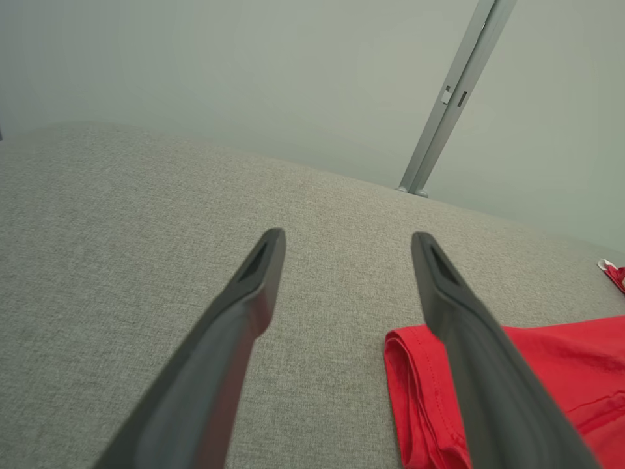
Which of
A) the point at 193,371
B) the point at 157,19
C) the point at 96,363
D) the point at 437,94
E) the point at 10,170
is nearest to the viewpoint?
the point at 193,371

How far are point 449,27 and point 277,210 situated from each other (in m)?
0.513

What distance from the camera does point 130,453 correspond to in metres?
0.053

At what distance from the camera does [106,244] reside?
0.245m

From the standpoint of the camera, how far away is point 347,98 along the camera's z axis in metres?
0.622

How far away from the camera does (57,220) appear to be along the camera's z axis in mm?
253

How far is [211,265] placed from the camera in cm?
25.2

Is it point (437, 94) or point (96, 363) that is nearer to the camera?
point (96, 363)

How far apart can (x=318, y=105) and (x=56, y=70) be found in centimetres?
47.1

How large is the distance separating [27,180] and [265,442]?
293 mm

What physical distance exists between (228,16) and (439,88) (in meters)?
0.418

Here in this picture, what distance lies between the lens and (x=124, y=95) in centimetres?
59.4

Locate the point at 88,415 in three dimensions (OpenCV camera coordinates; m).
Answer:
(-0.113, 0.091, 0.165)

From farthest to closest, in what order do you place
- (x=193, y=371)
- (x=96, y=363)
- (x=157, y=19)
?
(x=157, y=19) → (x=96, y=363) → (x=193, y=371)

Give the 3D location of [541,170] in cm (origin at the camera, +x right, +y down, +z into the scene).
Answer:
(56.0, -15.5, 72.3)

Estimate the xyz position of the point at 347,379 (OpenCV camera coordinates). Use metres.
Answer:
(0.023, 0.095, 0.209)

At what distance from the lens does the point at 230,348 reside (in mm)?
73

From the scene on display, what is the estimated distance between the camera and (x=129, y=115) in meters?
0.618

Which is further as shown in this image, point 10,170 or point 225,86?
point 225,86

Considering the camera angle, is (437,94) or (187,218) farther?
(437,94)

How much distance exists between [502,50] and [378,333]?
654mm

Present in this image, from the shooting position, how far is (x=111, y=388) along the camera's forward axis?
0.176m

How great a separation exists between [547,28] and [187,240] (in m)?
0.751
